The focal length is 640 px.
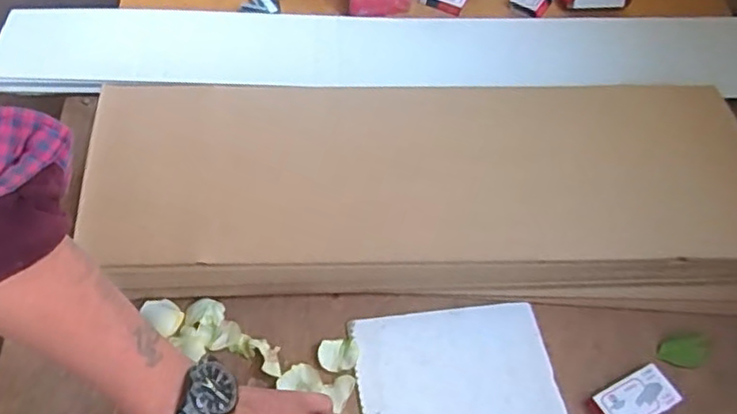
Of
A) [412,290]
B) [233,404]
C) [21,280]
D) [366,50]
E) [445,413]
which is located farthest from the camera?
[366,50]

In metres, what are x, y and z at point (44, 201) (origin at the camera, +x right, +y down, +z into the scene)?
(-0.180, -0.003, 0.338)

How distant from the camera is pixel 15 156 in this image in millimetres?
337

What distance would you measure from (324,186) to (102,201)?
0.681 ft

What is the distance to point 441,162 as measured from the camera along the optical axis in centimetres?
62.5

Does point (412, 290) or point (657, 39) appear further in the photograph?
point (657, 39)

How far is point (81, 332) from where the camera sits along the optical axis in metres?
0.364

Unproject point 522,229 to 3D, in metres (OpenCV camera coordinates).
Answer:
(0.137, 0.021, 0.590)

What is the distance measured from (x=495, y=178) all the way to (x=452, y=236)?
0.079 meters

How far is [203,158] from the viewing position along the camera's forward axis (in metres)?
0.619

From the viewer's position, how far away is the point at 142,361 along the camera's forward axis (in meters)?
0.392

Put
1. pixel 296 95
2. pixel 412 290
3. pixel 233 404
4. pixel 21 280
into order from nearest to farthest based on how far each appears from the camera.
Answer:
pixel 21 280, pixel 233 404, pixel 412 290, pixel 296 95

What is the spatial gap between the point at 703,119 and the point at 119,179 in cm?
57.8

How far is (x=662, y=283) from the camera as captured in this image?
622mm

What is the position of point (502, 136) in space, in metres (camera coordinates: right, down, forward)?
(0.129, -0.068, 0.639)

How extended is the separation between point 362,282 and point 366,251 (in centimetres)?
3.2

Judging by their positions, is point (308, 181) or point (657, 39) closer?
point (308, 181)

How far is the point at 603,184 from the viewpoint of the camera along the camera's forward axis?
61.5 cm

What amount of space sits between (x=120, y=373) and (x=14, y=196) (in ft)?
0.421

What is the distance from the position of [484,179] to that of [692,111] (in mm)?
232

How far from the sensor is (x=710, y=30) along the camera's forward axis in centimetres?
83.6

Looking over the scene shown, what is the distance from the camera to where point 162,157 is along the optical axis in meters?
0.614

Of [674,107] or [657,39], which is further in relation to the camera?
[657,39]
